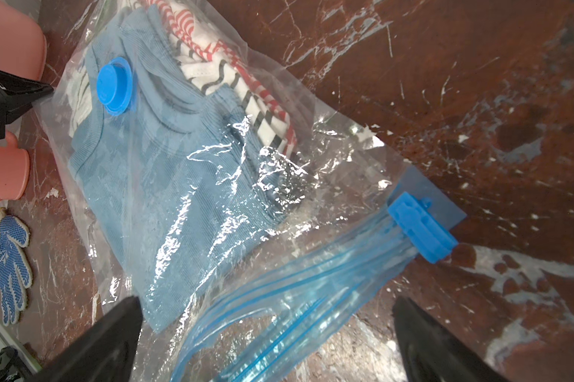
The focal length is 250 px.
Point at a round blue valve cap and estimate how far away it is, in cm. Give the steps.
Location: (115, 72)
Endpoints: (96, 86), (132, 86)
Span in the image = 132 - 96 = 36 px
Actual span: about 3.3 cm
Distance from the camera = focal length * actual span / span in the image = 250 * 3.3 / 36 = 22.9 cm
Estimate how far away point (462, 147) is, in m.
0.143
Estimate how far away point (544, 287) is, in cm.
12.0
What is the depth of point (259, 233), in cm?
18.1
